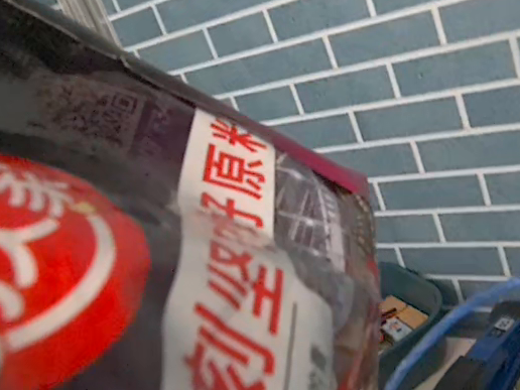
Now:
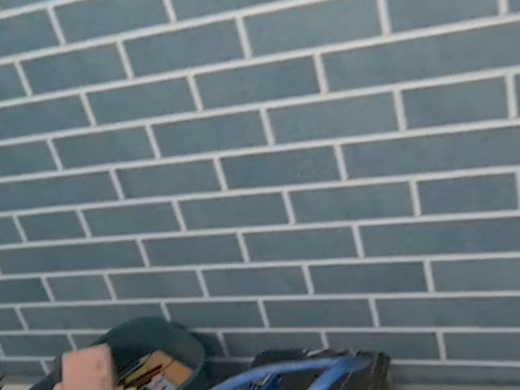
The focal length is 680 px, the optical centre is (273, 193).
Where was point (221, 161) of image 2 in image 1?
[464, 98]
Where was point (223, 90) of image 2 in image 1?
[470, 21]
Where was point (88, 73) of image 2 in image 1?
[331, 15]
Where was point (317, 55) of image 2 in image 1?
out of view
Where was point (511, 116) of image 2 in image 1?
out of view
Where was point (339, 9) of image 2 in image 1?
out of view
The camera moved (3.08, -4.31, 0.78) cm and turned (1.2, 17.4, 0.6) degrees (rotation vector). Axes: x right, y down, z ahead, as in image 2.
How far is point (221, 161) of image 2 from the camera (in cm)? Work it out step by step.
Match in image 1: (464, 98)
Lens distortion: small, but non-square pixels can throw off triangulation
Depth by eye ≈ 67.5 cm
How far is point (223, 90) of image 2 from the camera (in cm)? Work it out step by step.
Match in image 1: (470, 21)
Lens distortion: small, but non-square pixels can throw off triangulation
Depth by eye ≈ 63.7 cm
